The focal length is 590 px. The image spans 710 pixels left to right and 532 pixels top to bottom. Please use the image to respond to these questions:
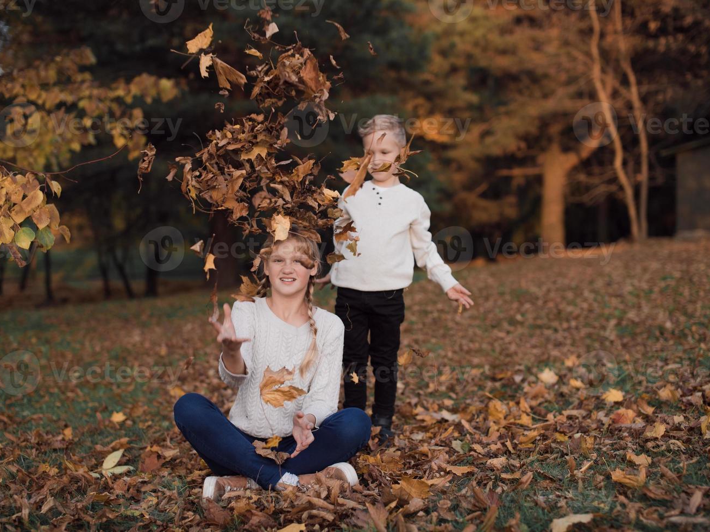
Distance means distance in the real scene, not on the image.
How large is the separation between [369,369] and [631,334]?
2711 mm

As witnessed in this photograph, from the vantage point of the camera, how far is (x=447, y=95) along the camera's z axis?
15968 millimetres

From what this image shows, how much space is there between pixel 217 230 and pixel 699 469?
1140 centimetres

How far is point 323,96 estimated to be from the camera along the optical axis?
2.76 metres

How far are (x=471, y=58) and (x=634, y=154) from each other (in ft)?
18.7

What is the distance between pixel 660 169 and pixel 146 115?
14369mm

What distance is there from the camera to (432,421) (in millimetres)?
3910

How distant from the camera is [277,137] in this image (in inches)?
113

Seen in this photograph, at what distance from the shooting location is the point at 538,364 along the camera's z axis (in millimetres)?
5381

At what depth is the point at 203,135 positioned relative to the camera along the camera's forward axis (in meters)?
10.9

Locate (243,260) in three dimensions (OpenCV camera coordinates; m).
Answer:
(-3.78, -0.17, 19.94)

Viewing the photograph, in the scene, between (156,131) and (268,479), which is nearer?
(268,479)

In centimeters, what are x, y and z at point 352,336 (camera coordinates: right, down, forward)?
(-1, 41, 343)

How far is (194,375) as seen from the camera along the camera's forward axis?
5778 millimetres

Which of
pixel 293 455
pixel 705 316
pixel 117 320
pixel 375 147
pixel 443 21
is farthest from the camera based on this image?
pixel 443 21

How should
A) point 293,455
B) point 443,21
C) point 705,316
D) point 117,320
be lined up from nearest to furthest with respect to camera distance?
1. point 293,455
2. point 705,316
3. point 117,320
4. point 443,21

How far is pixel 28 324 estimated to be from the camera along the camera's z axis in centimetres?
978

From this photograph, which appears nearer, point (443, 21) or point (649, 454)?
point (649, 454)

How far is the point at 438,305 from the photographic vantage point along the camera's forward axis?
864cm

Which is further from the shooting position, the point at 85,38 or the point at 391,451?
the point at 85,38

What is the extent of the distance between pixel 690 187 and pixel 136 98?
526 inches

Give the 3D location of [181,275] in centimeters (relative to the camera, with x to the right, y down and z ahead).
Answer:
(-945, 52, 3212)

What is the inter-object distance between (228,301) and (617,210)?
58.4 feet
